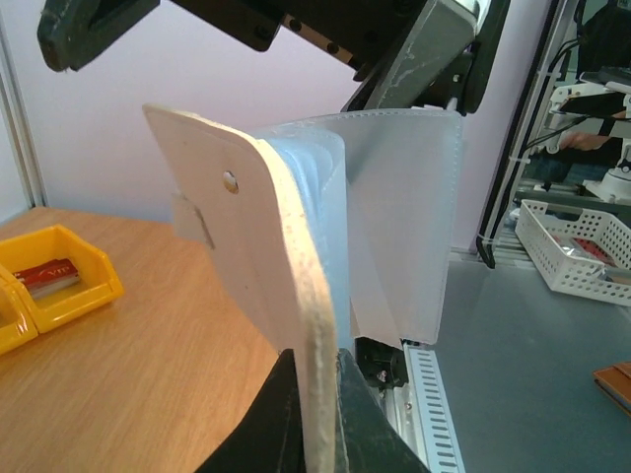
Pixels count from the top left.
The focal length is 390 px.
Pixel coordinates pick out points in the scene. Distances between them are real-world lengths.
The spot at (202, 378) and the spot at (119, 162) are fifty-five centimetres apart.
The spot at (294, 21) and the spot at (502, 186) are seventy-one centimetres apart.
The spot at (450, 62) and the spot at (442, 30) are one centimetre apart.
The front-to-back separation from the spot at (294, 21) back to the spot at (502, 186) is fifty-nine centimetres.
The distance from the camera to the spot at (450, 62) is thirteen centimetres.
